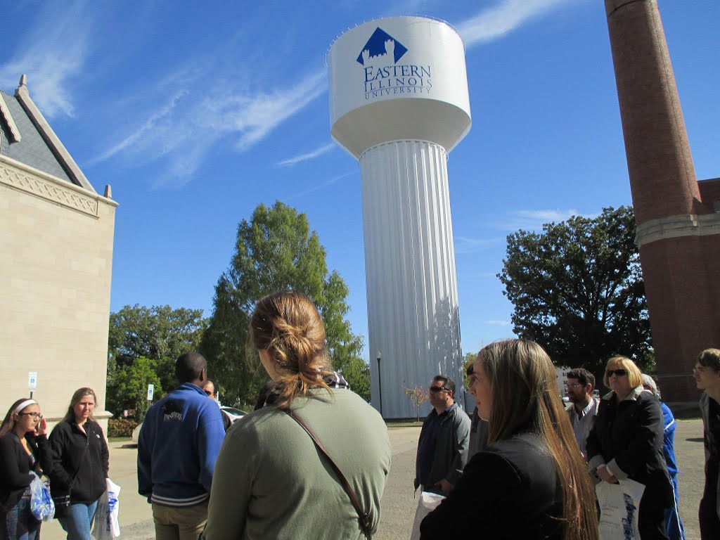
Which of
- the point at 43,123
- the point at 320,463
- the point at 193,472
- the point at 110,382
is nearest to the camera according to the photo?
the point at 320,463

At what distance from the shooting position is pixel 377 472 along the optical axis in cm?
197

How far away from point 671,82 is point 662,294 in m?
12.2

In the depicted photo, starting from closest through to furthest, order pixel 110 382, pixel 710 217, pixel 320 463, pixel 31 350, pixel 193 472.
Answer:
pixel 320 463
pixel 193 472
pixel 31 350
pixel 710 217
pixel 110 382

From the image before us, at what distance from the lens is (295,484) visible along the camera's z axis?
173 centimetres

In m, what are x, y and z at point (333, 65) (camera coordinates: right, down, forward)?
(-1.59, -12.30, 32.56)

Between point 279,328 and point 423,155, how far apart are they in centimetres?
3158

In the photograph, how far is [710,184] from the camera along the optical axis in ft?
111

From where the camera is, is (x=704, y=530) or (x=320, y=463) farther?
(x=704, y=530)

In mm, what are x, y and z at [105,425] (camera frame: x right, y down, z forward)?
(-7054, 4322, 15008)

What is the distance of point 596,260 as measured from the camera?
38.0 m

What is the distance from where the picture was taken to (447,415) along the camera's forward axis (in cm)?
520

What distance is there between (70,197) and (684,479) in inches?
657

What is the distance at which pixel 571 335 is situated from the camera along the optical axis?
35875mm

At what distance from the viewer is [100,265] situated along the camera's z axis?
16.7 meters

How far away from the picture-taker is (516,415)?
1860 mm

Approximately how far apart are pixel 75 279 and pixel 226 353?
15.8 metres

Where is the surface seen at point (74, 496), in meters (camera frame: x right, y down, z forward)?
(-2.57, 2.04, 4.86)

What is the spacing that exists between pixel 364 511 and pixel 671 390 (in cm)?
3082

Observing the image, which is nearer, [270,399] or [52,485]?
[270,399]

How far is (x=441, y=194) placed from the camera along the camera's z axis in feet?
107

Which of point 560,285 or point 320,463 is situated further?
point 560,285

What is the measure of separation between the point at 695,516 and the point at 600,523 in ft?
10.7
